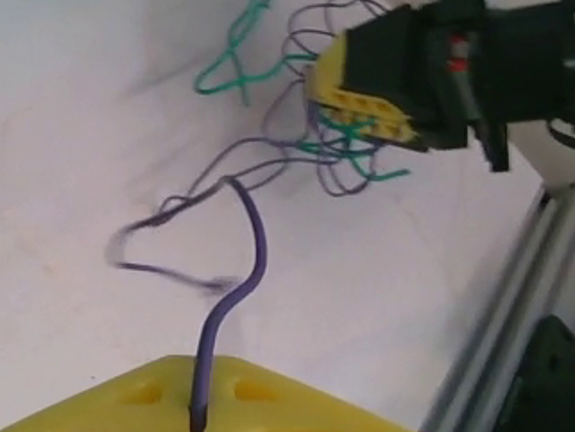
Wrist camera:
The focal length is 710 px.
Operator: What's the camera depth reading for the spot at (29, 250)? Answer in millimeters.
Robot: 311
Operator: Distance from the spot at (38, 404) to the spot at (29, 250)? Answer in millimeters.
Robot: 68
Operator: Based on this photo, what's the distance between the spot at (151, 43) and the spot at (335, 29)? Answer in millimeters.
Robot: 192
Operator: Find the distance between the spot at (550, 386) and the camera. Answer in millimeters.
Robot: 467
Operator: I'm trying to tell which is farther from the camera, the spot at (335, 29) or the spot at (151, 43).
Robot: spot at (335, 29)
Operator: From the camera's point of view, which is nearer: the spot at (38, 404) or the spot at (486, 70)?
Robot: spot at (38, 404)
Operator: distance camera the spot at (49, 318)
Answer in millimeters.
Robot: 304
